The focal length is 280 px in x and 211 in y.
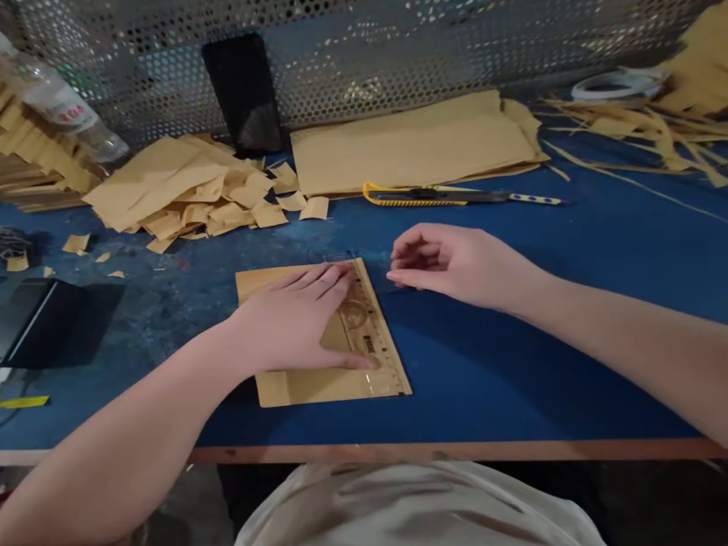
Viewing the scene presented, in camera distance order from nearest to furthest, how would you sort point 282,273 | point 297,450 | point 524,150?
point 297,450 < point 282,273 < point 524,150

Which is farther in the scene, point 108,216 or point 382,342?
point 108,216

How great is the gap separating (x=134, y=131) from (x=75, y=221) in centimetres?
22.1

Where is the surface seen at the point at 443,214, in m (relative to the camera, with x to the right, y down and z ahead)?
(0.087, -0.088, 0.379)

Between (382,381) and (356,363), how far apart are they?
30mm

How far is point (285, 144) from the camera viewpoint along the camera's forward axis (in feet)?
1.487

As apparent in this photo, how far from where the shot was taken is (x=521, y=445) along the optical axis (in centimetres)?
24.2

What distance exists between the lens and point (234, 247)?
0.338 meters

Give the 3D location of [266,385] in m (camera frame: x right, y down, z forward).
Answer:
(-0.090, 0.141, 0.238)

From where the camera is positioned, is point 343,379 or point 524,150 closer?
point 343,379

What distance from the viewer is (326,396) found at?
239mm

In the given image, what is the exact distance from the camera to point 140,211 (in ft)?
1.062

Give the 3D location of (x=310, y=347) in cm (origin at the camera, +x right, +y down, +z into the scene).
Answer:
(-4.5, 8.5, 22.9)

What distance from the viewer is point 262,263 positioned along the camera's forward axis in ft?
1.061

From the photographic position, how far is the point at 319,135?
45.9 cm

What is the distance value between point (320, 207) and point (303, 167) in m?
0.106

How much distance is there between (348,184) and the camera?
394 mm

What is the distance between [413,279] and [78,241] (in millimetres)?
467

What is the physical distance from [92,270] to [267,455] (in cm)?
37.2

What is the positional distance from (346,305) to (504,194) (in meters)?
0.257

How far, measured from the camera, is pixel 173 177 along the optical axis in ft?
1.172

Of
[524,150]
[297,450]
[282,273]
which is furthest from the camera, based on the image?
[524,150]

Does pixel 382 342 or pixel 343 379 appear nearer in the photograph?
pixel 343 379
